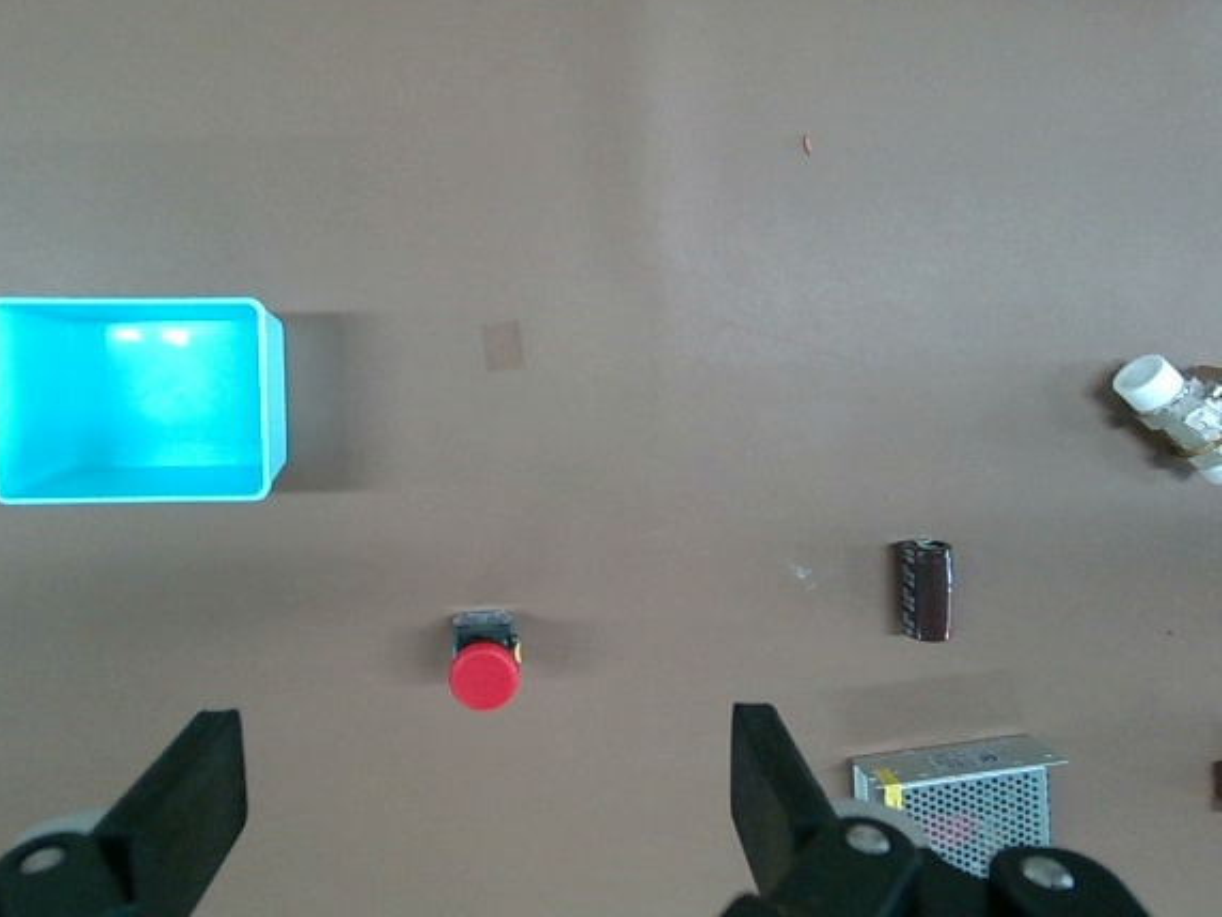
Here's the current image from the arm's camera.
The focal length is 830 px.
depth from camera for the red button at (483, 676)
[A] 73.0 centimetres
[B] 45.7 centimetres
[B]
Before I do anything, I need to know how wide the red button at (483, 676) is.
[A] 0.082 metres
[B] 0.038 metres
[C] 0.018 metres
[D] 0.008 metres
[B]
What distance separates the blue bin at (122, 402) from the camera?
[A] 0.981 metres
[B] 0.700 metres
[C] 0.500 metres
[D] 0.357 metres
[C]
